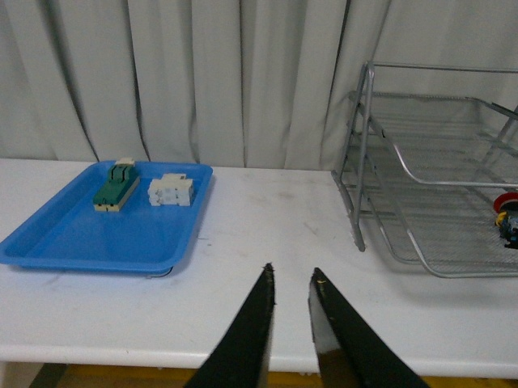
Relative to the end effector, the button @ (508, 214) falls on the right.
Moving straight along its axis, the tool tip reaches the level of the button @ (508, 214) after 9.6 inches.
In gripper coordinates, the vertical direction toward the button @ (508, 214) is down.
